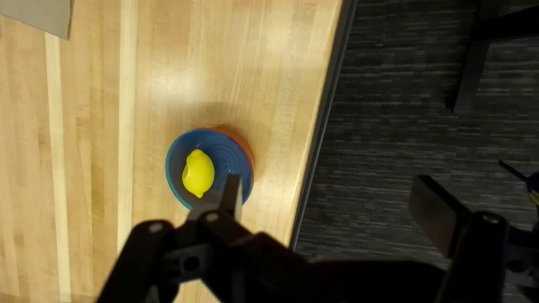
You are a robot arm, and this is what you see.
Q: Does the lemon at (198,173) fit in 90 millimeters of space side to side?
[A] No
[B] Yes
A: [B] Yes
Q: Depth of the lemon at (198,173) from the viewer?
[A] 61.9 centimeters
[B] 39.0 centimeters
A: [B] 39.0 centimeters
